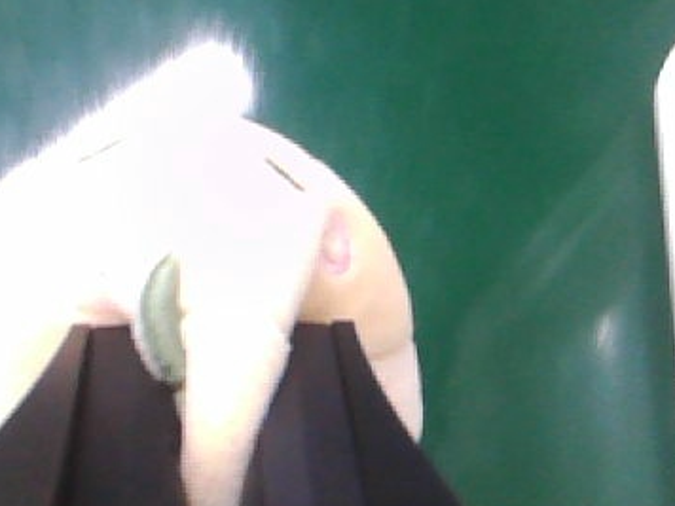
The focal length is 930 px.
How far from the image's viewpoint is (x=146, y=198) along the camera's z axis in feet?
0.374

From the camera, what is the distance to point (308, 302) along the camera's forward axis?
0.378 feet

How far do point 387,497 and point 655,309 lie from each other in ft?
0.645

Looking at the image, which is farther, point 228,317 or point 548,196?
point 548,196

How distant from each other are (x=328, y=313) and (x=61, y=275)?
0.033 meters

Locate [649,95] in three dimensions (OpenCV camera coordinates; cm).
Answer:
(9.2, -4.8, 29.3)

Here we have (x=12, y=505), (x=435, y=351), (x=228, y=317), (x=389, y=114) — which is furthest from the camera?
(x=389, y=114)

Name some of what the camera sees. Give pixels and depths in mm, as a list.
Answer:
- cream toy [264,213]: 114 mm

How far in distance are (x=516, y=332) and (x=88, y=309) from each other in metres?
0.168

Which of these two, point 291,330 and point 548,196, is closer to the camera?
point 291,330

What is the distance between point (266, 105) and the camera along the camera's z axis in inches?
11.09

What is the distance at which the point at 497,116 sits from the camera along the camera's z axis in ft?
0.938

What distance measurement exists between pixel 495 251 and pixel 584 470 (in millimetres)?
60

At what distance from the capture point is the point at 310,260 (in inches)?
4.46

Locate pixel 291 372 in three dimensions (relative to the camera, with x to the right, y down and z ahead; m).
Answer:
(-0.005, 0.013, 0.101)

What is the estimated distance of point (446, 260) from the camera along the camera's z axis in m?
0.266

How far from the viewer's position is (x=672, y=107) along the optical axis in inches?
10.93

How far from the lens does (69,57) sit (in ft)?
0.920
